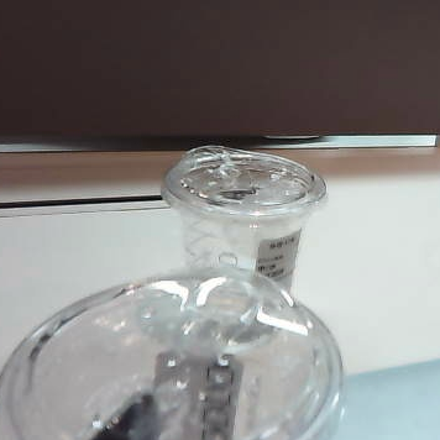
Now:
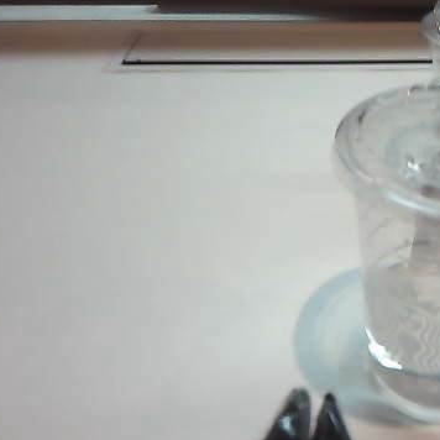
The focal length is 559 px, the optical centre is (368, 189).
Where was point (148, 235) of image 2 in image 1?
out of view
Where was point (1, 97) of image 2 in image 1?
out of view
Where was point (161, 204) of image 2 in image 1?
out of view
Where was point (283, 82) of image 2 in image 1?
[9, 230]
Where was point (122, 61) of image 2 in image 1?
out of view
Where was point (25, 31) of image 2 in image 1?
out of view
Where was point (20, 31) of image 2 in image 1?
out of view
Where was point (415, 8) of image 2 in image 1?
[182, 136]
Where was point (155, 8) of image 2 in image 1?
out of view
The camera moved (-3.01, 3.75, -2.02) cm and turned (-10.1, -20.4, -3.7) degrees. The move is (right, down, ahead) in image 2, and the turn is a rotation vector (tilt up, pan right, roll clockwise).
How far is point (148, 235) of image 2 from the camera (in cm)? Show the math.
In image 1: out of view, so can't triangulate
Estimated depth ≈ 35.6 cm
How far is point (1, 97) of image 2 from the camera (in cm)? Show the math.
In image 1: out of view, so can't triangulate
Estimated depth ≈ 51.3 cm
